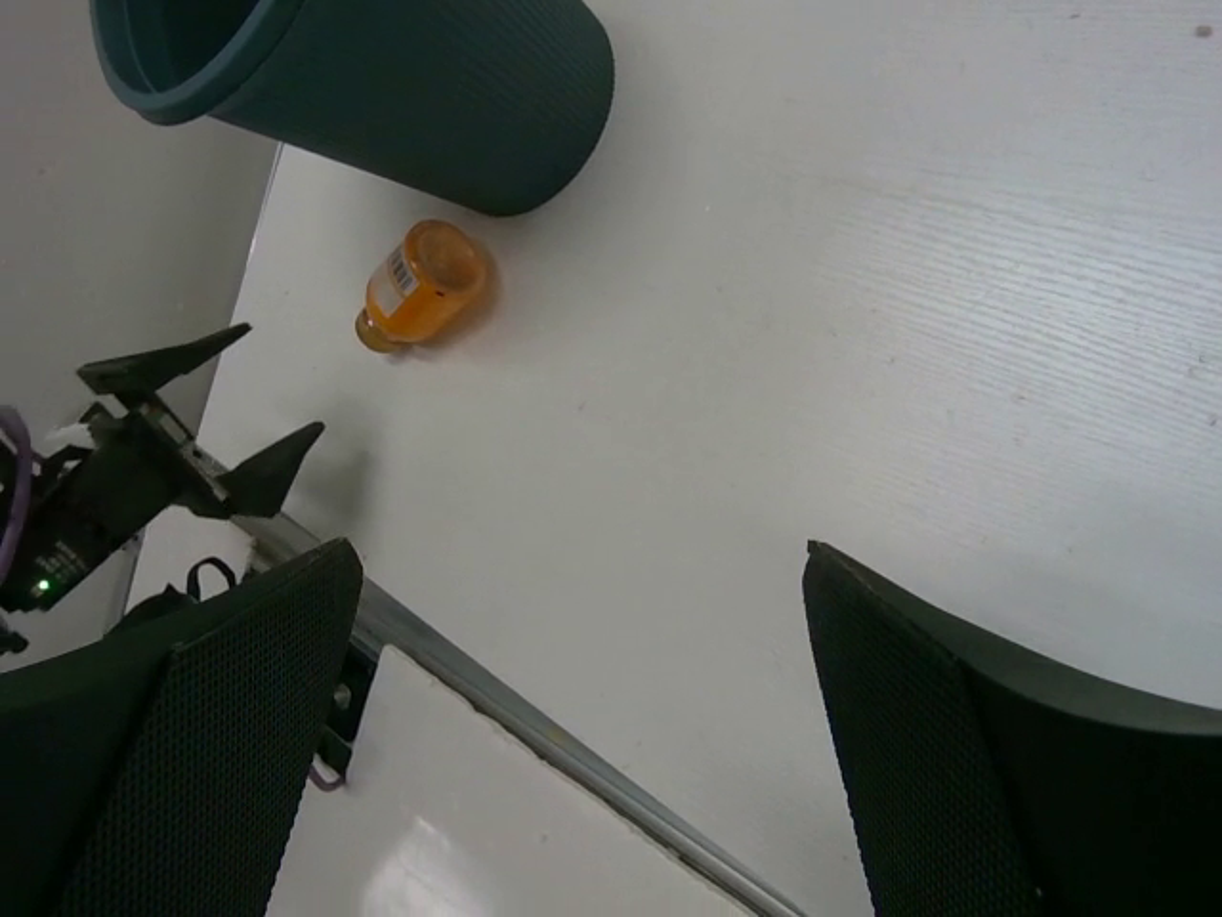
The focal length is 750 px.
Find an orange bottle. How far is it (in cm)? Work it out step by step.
Position in the image: (421, 283)
Edge pixels: (384, 262), (454, 322)
Size in pixels = √((454 − 384)² + (322 − 262)²) = 92 px
True size ≈ 6.3 cm
Distance = focal length × true size ÷ size in pixels = 750 × 6.3 ÷ 92 = 51.4 cm
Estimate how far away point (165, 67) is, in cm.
41.9
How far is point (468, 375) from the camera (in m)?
0.57
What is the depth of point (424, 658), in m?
0.58
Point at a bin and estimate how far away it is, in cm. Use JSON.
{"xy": [421, 77], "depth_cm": 39.5}
